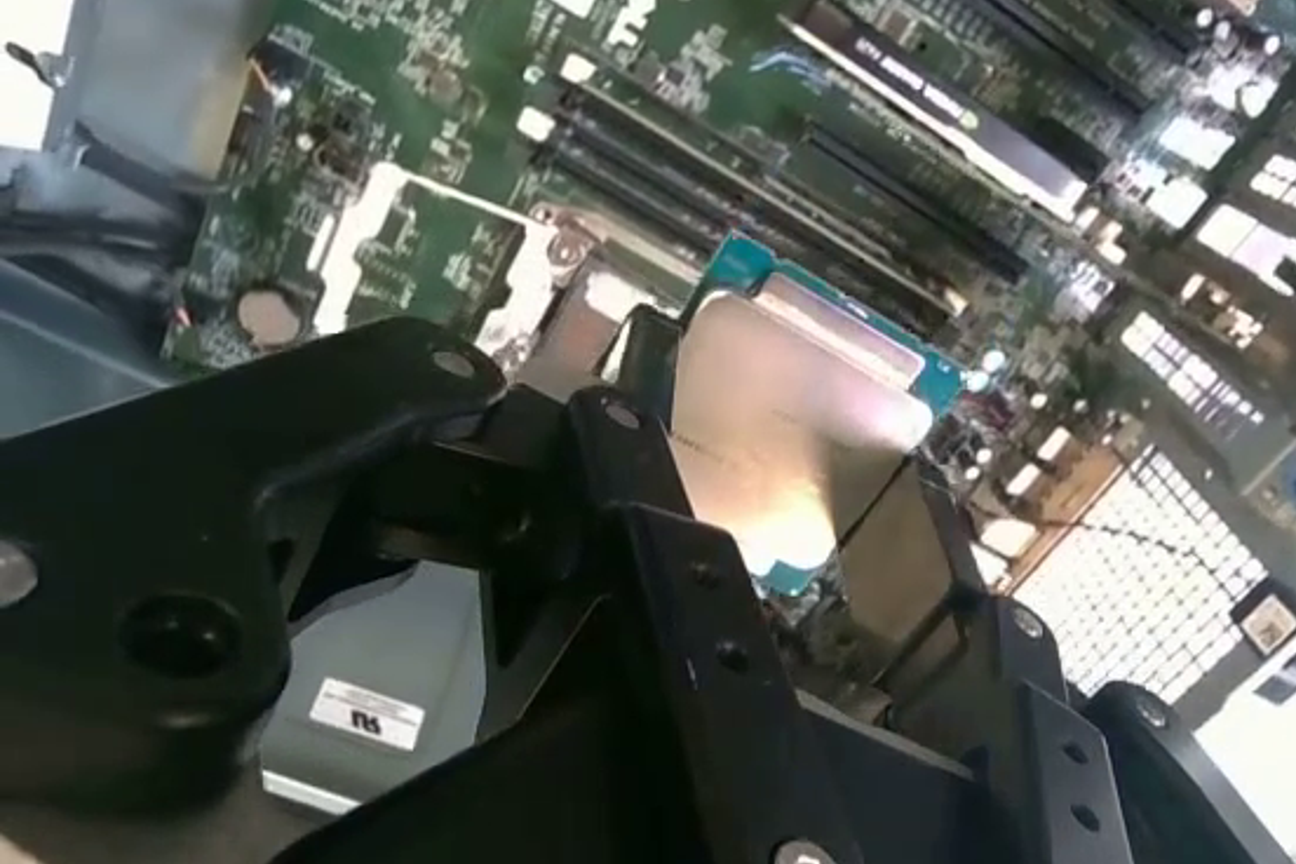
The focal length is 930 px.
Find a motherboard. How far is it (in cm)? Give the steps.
Location: (503, 95)
Edge pixels: (235, 133), (1236, 133)
Span in pixels = 1236 - 235 = 1001 px
Actual span: about 32.4 cm
Depth = focal length * actual span / span in pixels = 930 * 32.4 / 1001 = 30.1 cm
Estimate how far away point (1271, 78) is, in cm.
29.4
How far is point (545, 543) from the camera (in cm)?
10.3
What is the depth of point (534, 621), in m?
0.102
